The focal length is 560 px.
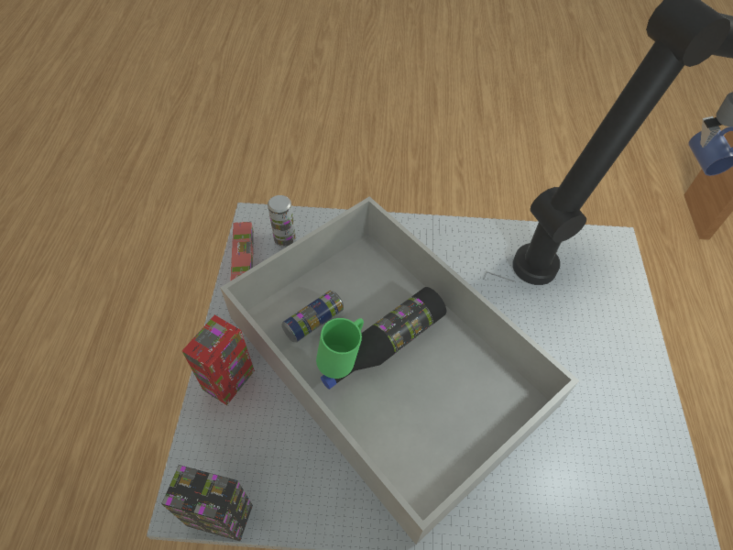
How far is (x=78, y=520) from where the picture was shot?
183.1 cm

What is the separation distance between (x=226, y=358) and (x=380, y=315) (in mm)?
367

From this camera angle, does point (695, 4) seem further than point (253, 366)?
No

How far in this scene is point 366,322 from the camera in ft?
4.053

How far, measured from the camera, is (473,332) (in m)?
1.225

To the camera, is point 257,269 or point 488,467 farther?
point 257,269

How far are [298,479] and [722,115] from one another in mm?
1104

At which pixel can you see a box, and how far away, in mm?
(219, 359), 1003 mm

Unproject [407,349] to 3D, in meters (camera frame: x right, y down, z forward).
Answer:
(0.087, 0.160, 1.197)

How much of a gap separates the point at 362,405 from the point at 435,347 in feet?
0.672

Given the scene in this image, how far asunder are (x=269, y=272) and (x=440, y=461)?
521 mm

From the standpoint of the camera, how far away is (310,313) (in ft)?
3.887

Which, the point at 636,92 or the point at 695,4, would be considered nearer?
the point at 695,4

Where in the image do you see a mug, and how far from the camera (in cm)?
(339,341), 111.5 cm

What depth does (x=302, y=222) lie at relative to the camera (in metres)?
1.404

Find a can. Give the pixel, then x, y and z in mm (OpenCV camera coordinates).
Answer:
(312, 316), at (-113, 88, 1183)

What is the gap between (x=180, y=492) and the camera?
868 millimetres

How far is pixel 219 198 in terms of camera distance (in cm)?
266.7

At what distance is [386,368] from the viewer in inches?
46.08

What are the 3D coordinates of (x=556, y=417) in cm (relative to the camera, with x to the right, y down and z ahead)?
(38.0, 28.5, 111.8)
